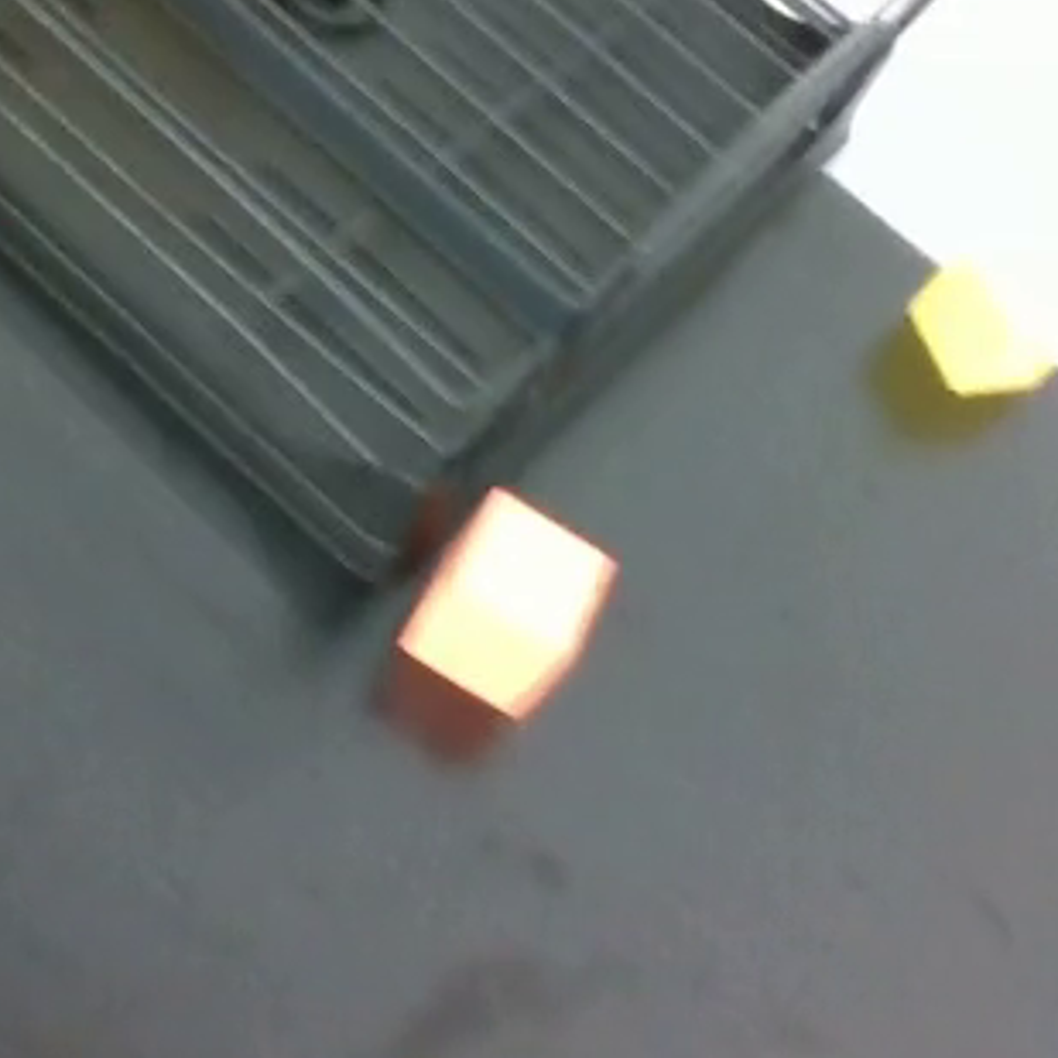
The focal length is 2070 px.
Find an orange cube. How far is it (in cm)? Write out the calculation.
Position in the image: (505, 618)
Edge pixels: (443, 729), (557, 521)
Span in pixels = √((557 − 443)² + (729 − 521)²) = 237 px
Actual span ≈ 6.3 cm
Distance = focal length × actual span ÷ span in pixels = 2070 × 6.3 ÷ 237 = 55.0 cm
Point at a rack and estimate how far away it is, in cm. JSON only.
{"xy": [505, 83], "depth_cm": 67.9}
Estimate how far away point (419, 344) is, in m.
0.594
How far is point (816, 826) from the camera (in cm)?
57.3
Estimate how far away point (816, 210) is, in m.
0.712
